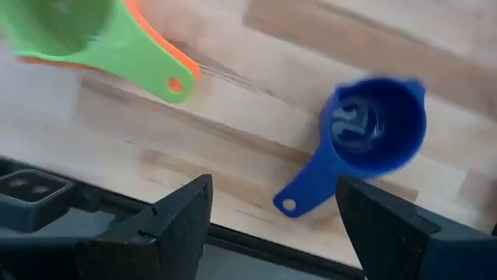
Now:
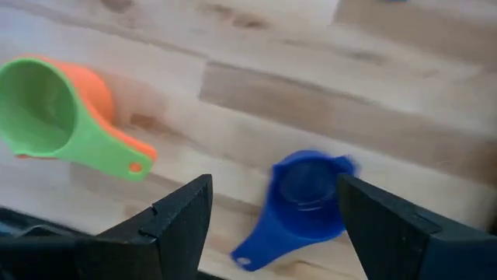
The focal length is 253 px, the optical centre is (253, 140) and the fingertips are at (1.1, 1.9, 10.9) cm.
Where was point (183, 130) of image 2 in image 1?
[220, 59]
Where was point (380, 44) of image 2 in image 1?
out of view
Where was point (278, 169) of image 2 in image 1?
[340, 93]
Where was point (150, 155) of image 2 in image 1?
[194, 72]
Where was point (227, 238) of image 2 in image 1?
[263, 187]
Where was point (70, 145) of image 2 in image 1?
[100, 47]
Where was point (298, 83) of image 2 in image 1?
[352, 16]
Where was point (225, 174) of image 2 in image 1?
[265, 112]
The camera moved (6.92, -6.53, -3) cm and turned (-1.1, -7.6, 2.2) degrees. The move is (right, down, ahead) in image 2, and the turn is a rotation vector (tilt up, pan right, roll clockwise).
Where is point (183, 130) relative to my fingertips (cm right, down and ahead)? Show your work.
Same point in image 1: (220, 59)
Lens distortion: small
With the camera's turn undone = (220, 59) rotated by (1.1, 7.6, -2.2) degrees = (250, 55)
Disparity in y = 55 - 130 = -75 px
Pixels from centre = 55 - 140 = -85 px
Depth = (focal length · move down - pixels from centre · move ahead) / disparity = (253 · (-6.53) - (-85) · (-3)) / (-75) = (-1652.09 - 255) / (-75) = -1907.09 / (-75) = 25.4 cm
Right of the camera = (x - centre x) · depth / focal length = (183 - 253) · 25.4 / 253 = -7.0 cm
Down from the camera = (y - centre y) · depth / focal length = (130 - 140) · 25.4 / 253 = -1.0 cm
From the fingertips = (right, down, depth) - fingertips = (-7.0, -1.0, 25.4) - (1.1, 1.9, 10.9) = (-8.1, -2.9, 14.5) cm
Between the fingers? no
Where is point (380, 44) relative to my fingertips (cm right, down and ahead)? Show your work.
Same point in image 1: out of view, so can't triangulate
Depth ≈ 22.4 cm
Right of the camera = (x - centre x) · depth / focal length = (380 - 253) · 22.4 / 253 = 11.2 cm
Down from the camera = (y - centre y) · depth / focal length = (44 - 140) · 22.4 / 253 = -8.5 cm
From the fingertips = (right, down, depth) - fingertips = (11.2, -8.5, 22.4) - (1.1, 1.9, 10.9) = (10.1, -10.4, 11.5) cm
Between the fingers? no
